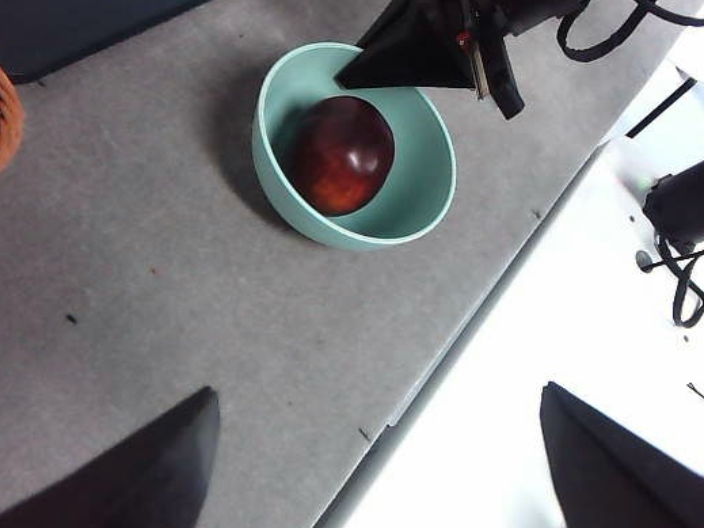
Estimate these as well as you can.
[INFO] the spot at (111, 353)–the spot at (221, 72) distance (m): 0.176
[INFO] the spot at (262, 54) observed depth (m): 0.387
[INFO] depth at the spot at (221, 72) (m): 0.370
